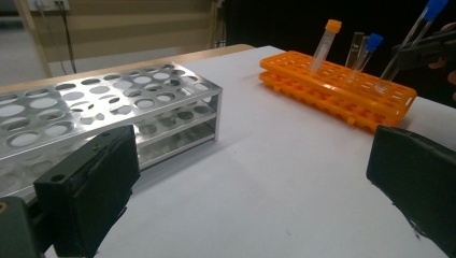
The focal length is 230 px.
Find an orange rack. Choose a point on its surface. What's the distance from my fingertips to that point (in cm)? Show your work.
Where the fingertips would meet: pixel (248, 133), depth ≈ 11.2 cm
Orange rack: pixel (342, 94), depth ≈ 35.2 cm
Ahead = object depth - fingertip depth = 35.2 - 11.2 = 24.0 cm
Right of the fingertips ≈ 16.4 cm
Down from the fingertips ≈ -5.5 cm
Total distance = √(ahead² + right² + down²) = √(24.0² + 16.4² + (-5.5)²) = 29.6 cm
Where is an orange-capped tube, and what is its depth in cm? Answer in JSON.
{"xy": [335, 24], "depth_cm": 36.1}
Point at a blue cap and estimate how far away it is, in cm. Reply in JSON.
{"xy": [375, 39], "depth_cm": 30.8}
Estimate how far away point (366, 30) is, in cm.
102.4
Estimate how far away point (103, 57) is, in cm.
147.9
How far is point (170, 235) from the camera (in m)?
0.19
